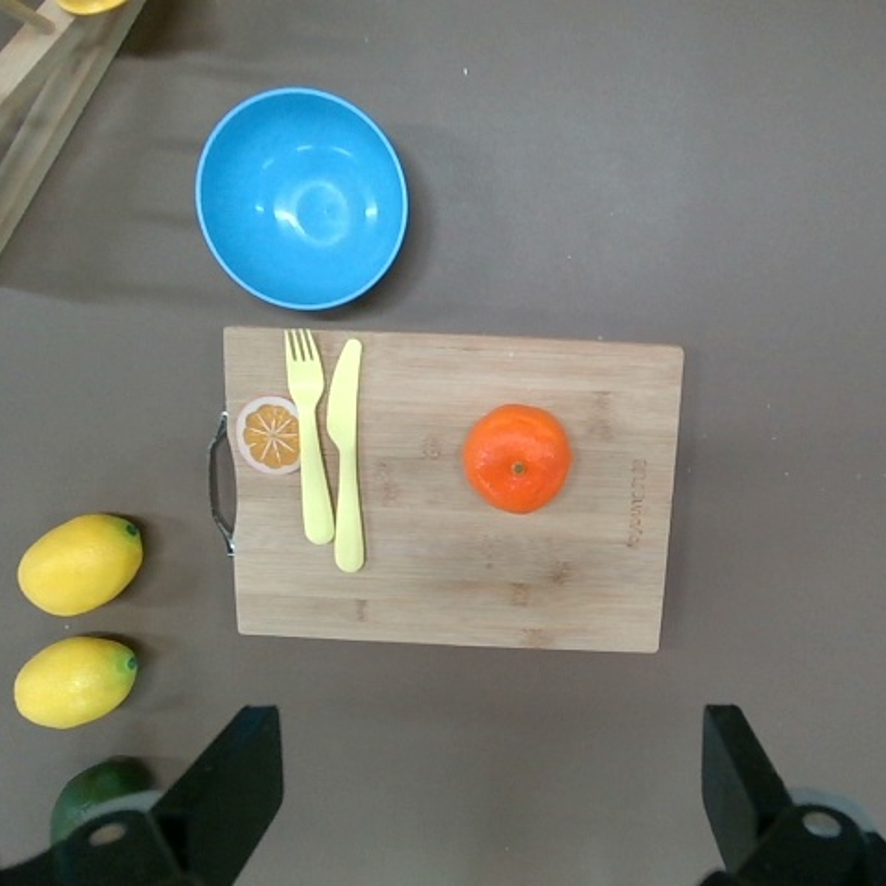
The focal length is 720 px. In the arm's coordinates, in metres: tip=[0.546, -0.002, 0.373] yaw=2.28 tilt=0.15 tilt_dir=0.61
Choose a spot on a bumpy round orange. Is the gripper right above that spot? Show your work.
Bumpy round orange: pixel (519, 456)
Where the gripper would land: (530, 433)
Offset right in the image: about -0.007 m
Offset up in the image: about -0.015 m
Image right, in the arm's axes = (cos(yaw), sin(yaw)) = (cos(2.28), sin(2.28)) = (-0.651, 0.759)
Image up, in the arm's axes = (-sin(yaw), cos(yaw)) = (-0.759, -0.651)
Move = offset right * image right + offset up * image up = -0.007 * (-0.651, 0.759) + (-0.015) * (-0.759, -0.651) = (0.016, 0.004) m
Target = tip + move = (0.546, -0.002) + (0.016, 0.004) = (0.562, 0.002) m
Length of the move = sqrt(0.016^2 + 0.004^2) = 0.016 m
Lined up (within 0.02 m)? 0.016 < 0.02, so yes
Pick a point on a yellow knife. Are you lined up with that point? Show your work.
Yellow knife: pixel (346, 377)
Where the gripper would land: (530, 433)
Offset right in the image: about -0.134 m
Offset up in the image: about 0.032 m
Image right, in the arm's axes = (cos(yaw), sin(yaw)) = (cos(2.28), sin(2.28)) = (-0.651, 0.759)
Image up, in the arm's axes = (-sin(yaw), cos(yaw)) = (-0.759, -0.651)
Move = offset right * image right + offset up * image up = -0.134 * (-0.651, 0.759) + 0.032 * (-0.759, -0.651) = (0.063, -0.123) m
Target = tip + move = (0.546, -0.002) + (0.063, -0.123) = (0.609, -0.125) m
Length of the move = sqrt(0.063^2 + (-0.123)^2) = 0.138 m
Lined up (within 0.02 m)? 0.138 >= 0.02, so no
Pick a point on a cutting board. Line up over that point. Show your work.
Cutting board: pixel (462, 573)
Where the gripper would land: (530, 433)
Offset right in the image: about -0.055 m
Offset up in the image: about -0.120 m
Image right, in the arm's axes = (cos(yaw), sin(yaw)) = (cos(2.28), sin(2.28)) = (-0.651, 0.759)
Image up, in the arm's axes = (-sin(yaw), cos(yaw)) = (-0.759, -0.651)
Move = offset right * image right + offset up * image up = -0.055 * (-0.651, 0.759) + (-0.120) * (-0.759, -0.651) = (0.127, 0.036) m
Target = tip + move = (0.546, -0.002) + (0.127, 0.036) = (0.673, 0.034) m
Length of the move = sqrt(0.127^2 + 0.036^2) = 0.132 m
Already lined up (within 0.02 m)? 0.132 >= 0.02, so no
